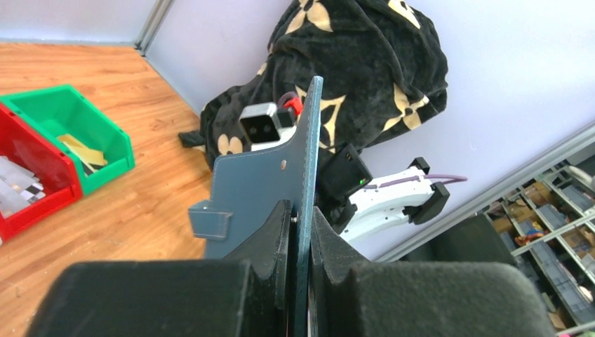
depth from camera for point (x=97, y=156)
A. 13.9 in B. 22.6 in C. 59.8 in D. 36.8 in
B

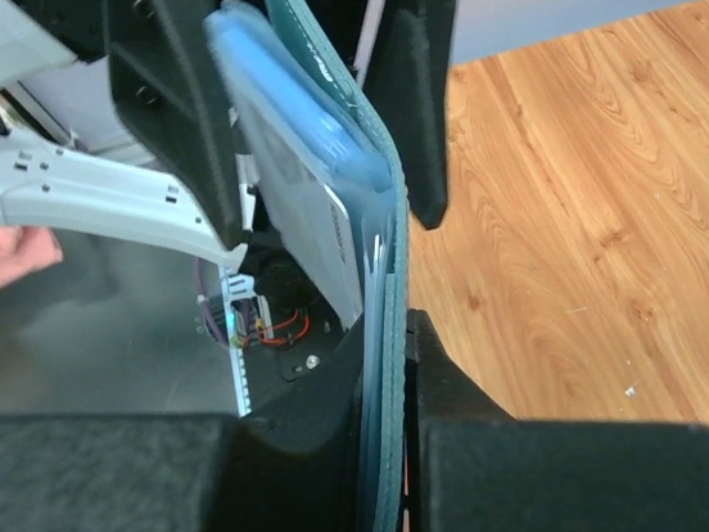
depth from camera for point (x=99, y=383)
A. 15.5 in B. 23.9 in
B

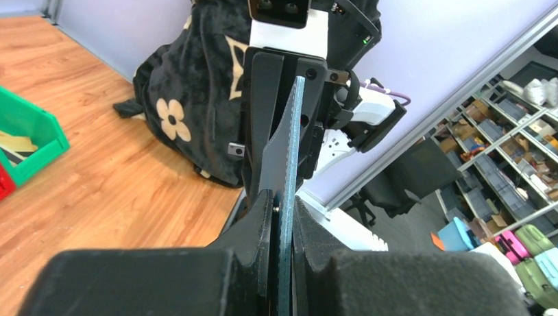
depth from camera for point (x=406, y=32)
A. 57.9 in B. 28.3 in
B

